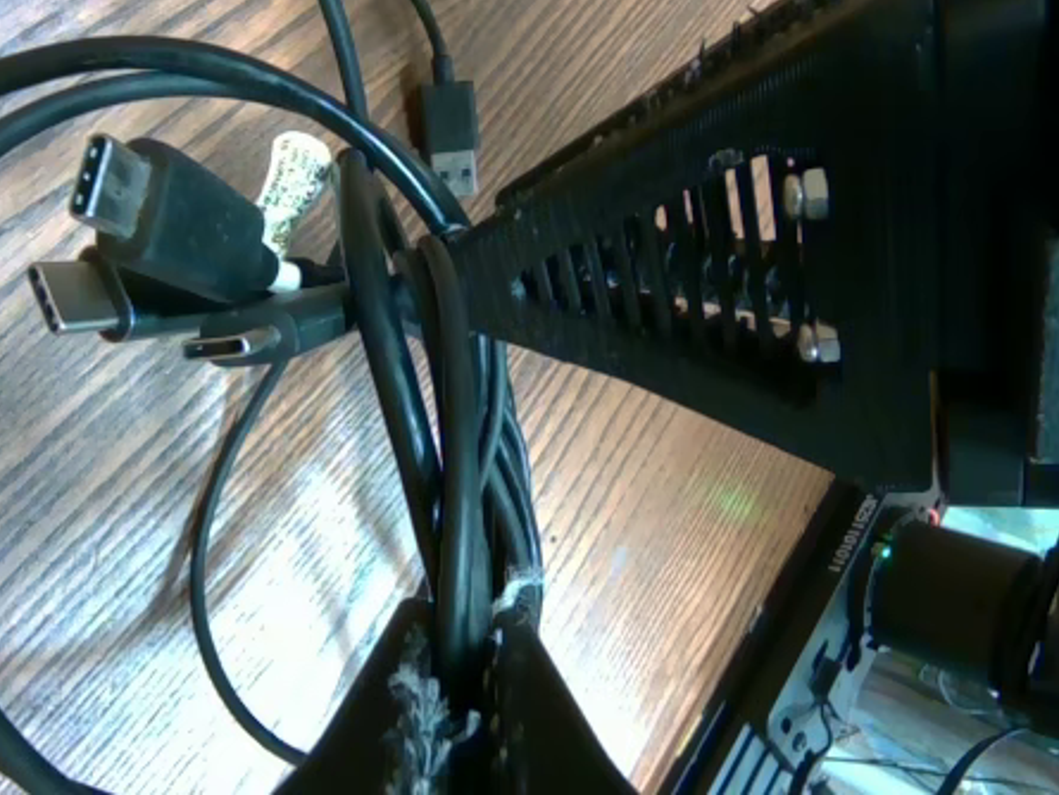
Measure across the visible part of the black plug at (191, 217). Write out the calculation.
Real span: about 1.9 cm
Edges: (160, 281), (213, 174)
Span in pixels = sqrt((213 - 160)^2 + (281 - 174)^2) = 119 px
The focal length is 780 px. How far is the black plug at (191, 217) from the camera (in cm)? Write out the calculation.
Depth = focal length * real span / span in pixels = 780 * 1.9 / 119 = 12.5 cm
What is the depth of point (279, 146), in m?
0.183
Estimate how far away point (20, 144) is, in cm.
14.4
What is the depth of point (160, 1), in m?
0.167
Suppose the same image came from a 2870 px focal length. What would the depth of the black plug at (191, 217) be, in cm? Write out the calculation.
Depth = focal length * real span / span in pixels = 2870 * 1.9 / 119 = 45.8 cm
